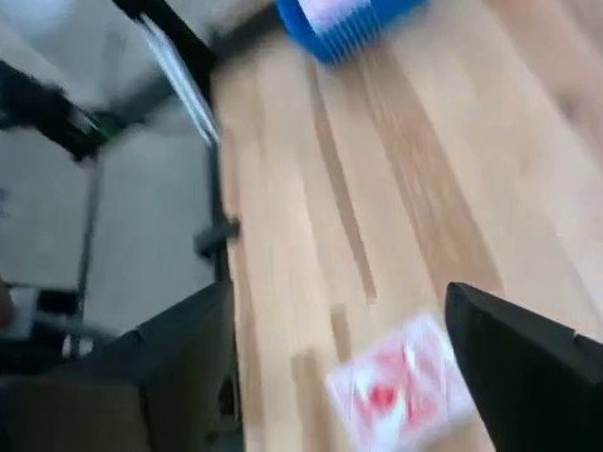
the white-and-red playing-card box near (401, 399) offset from the jaw tips along pointing direction (metres): 0.12
required lateral move for the white-and-red playing-card box: right
wrist frame vert delta from the gripper axis to the white-and-red playing-card box (metres; positive means down): 0.15
